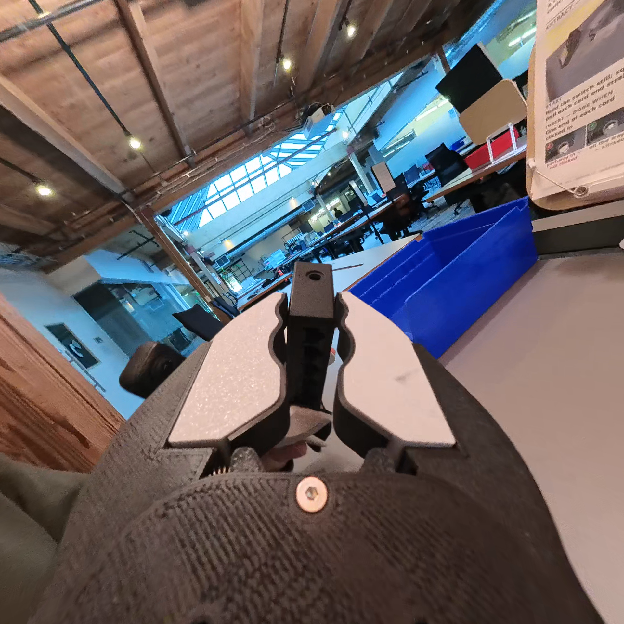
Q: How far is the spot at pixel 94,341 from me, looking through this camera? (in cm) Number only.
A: 437.7
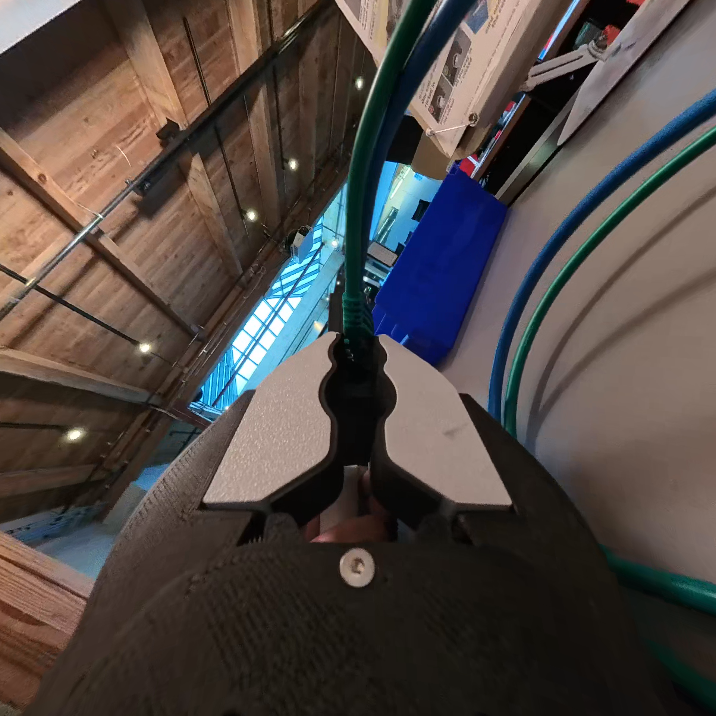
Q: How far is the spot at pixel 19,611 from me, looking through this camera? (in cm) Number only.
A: 53.5
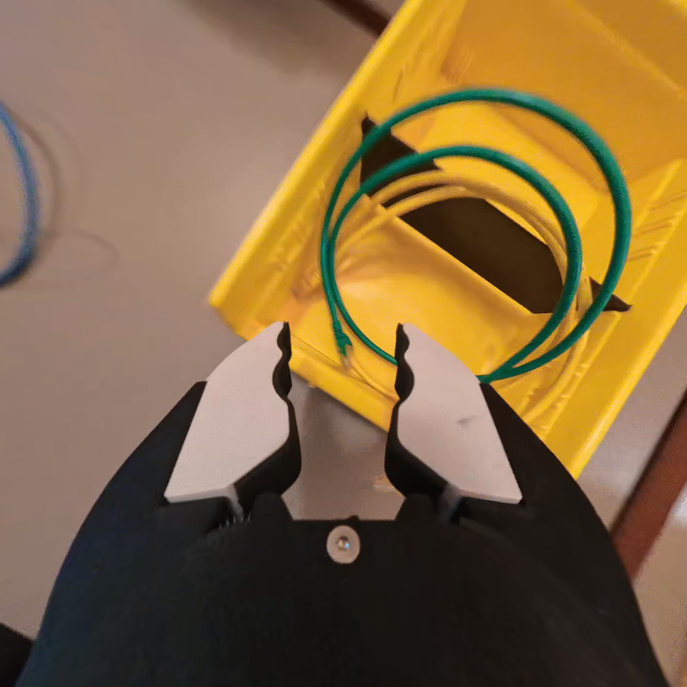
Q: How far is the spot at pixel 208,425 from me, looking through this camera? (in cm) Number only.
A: 7.6
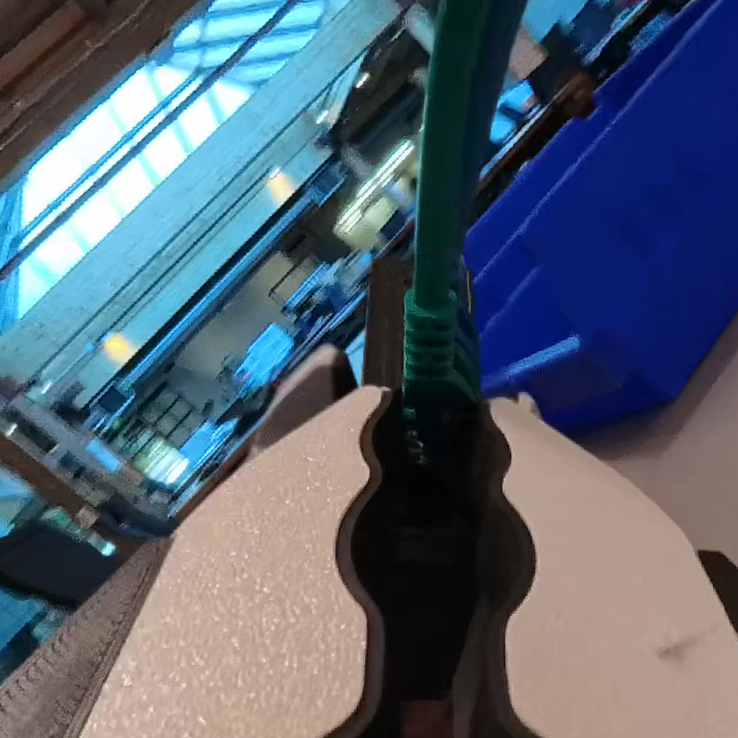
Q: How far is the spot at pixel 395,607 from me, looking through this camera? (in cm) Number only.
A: 14.3
